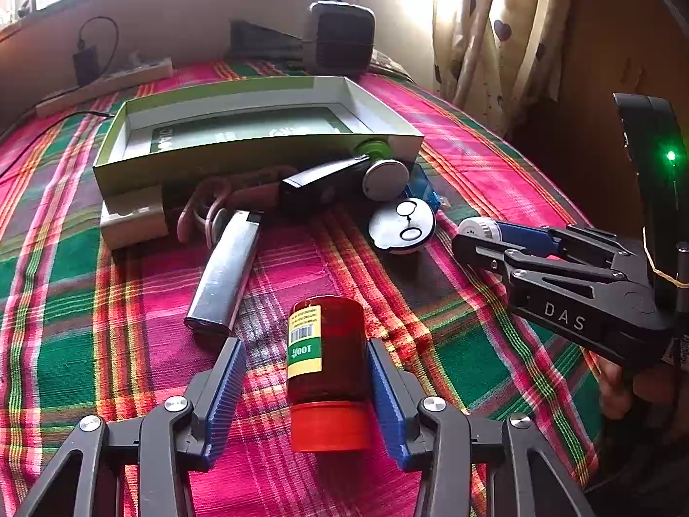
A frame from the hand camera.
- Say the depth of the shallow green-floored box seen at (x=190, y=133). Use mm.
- Approx. 244 millimeters.
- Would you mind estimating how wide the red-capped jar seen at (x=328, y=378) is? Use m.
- Approx. 0.028 meters.
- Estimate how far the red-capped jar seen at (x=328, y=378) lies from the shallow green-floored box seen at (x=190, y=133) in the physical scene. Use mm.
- Approx. 246 millimeters.
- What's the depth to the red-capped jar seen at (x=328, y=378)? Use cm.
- Approx. 9.5 centimeters.
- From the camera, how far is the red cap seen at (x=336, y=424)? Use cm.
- Approx. 8.6 centimeters.
